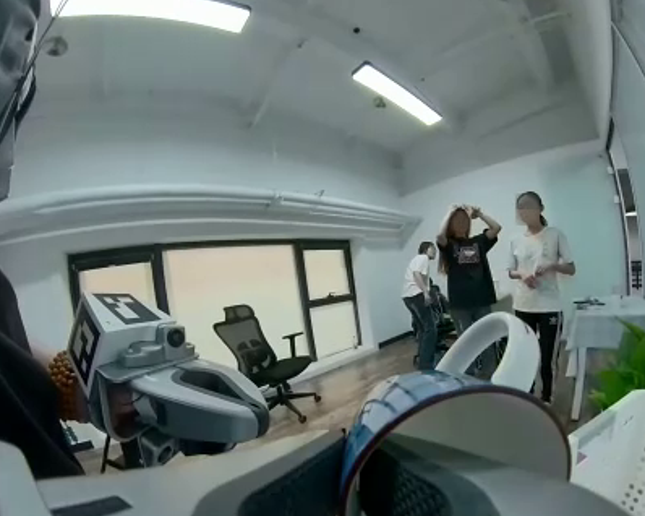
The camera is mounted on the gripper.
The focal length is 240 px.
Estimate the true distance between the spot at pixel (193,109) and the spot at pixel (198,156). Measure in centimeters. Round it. 60
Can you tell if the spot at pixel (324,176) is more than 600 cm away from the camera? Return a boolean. False
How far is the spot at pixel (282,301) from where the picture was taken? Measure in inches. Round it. 129
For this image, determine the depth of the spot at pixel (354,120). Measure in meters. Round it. 3.42
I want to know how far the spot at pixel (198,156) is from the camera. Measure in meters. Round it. 2.57
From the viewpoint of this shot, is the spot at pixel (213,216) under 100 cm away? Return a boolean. False
